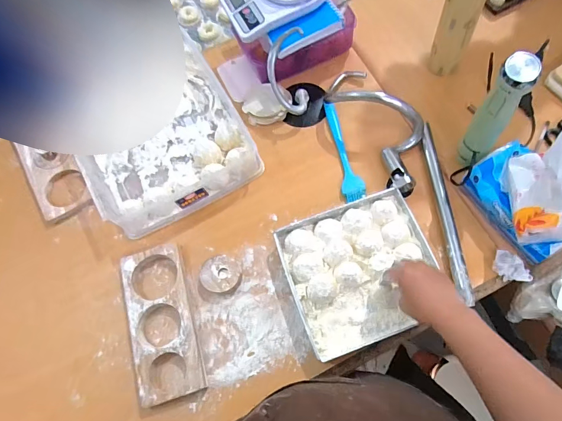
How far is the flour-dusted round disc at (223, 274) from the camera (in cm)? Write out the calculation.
Opposite edges: (199, 274), (241, 274)
Real size across the view ~ 7.2 cm
Size in pixels = 241 - 199 = 42 px
Focal length ~ 360 px
Distance from the camera = focal length * real size / size in pixels = 360 * 7.2 / 42 = 61.7 cm
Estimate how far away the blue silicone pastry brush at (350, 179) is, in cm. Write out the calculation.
Opposite edges: (333, 104), (354, 201)
Real size across the view ~ 18.8 cm
Size in pixels = sqrt((354 - 333)**2 + (201 - 104)**2) = 99 px
Distance from the camera = focal length * real size / size in pixels = 360 * 18.8 / 99 = 68.4 cm
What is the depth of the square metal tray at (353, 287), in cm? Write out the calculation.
Opposite edges: (292, 299), (430, 247)
Real size across the view ~ 24.0 cm
Size in pixels = sqrt((430 - 292)**2 + (299 - 247)**2) = 147 px
Distance from the camera = focal length * real size / size in pixels = 360 * 24.0 / 147 = 58.8 cm
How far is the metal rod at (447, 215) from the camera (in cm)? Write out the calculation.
Opposite edges: (424, 126), (471, 306)
Real size across the view ~ 31.9 cm
Size in pixels = sqrt((471 - 424)**2 + (306 - 126)**2) = 186 px
Distance from the camera = focal length * real size / size in pixels = 360 * 31.9 / 186 = 61.7 cm
